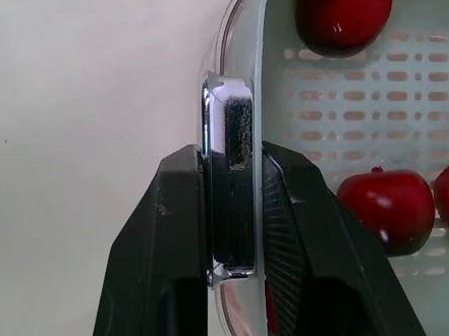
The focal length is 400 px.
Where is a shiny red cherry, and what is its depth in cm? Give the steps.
Location: (391, 202)
Edges: (367, 173), (426, 240)
Size in pixels = sqrt((426 - 367)^2 + (240 - 173)^2) = 89 px
True size ≈ 2.9 cm
Distance = focal length * true size / size in pixels = 400 * 2.9 / 89 = 13.0 cm
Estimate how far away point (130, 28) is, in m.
0.190
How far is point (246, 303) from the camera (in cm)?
8.3
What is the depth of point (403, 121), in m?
0.147
